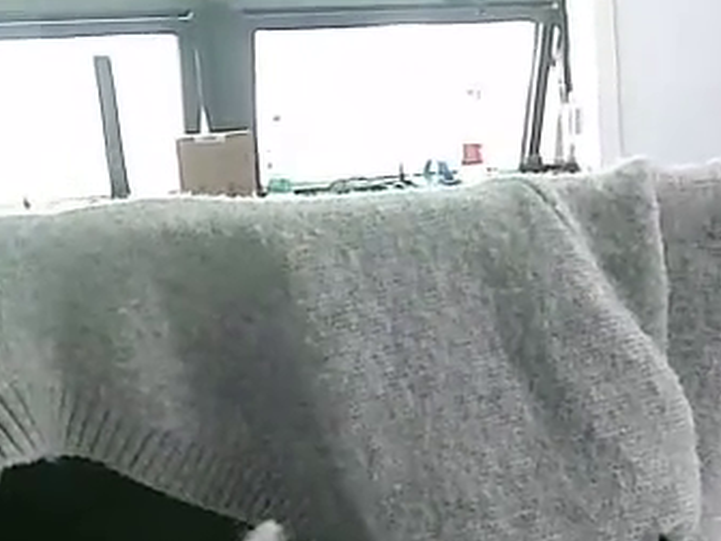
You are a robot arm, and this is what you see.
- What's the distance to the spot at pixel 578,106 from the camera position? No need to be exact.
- The depth is 276 cm.
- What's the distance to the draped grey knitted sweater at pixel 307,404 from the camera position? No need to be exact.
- The depth is 42 cm.
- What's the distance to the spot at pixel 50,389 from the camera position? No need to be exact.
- The depth is 42 cm.
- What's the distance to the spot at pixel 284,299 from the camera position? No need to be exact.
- The depth is 41 cm.
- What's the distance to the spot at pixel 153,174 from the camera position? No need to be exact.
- The depth is 247 cm.
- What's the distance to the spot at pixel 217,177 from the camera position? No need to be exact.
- The depth is 228 cm.
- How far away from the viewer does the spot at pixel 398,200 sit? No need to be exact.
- Close to 43 cm.
